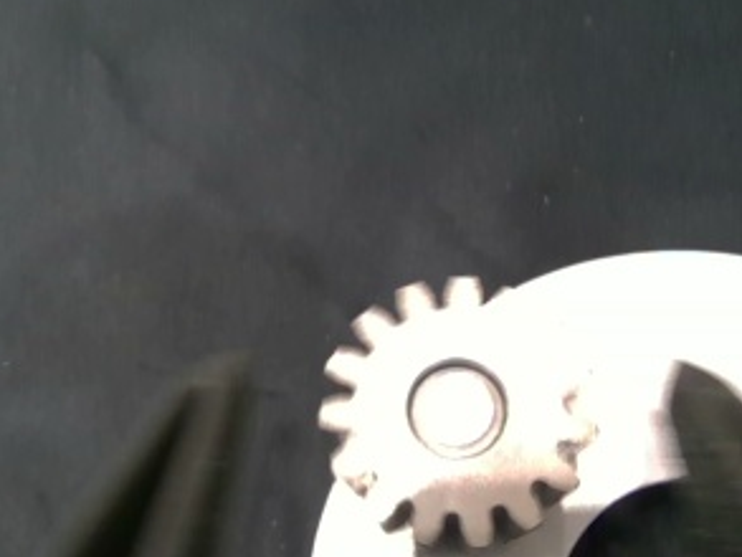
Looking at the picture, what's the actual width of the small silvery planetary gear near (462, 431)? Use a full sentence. For the small silvery planetary gear near (462, 431), the width is 33 mm.
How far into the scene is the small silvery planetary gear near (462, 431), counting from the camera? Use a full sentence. Relative to the camera, the small silvery planetary gear near (462, 431) sits at a depth of 115 mm.
